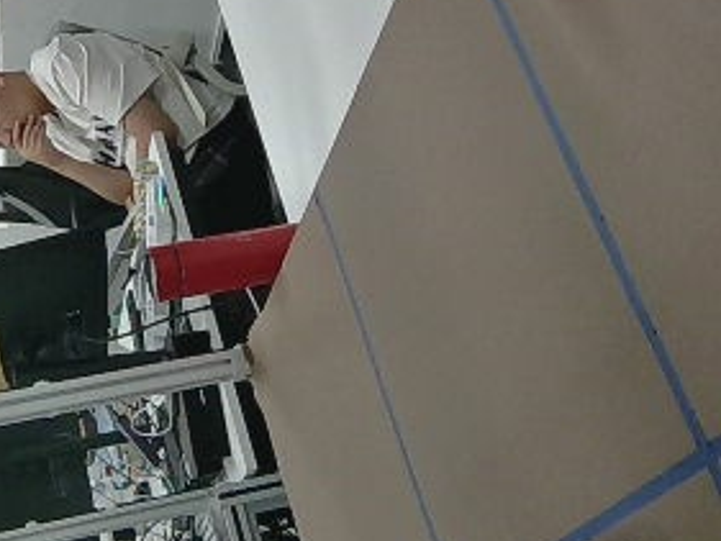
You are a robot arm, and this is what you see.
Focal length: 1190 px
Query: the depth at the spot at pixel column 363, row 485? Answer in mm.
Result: Around 1151 mm.
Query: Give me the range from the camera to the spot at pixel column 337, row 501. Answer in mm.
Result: Around 1236 mm.
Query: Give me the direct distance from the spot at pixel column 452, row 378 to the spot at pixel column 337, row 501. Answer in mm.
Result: Around 370 mm.
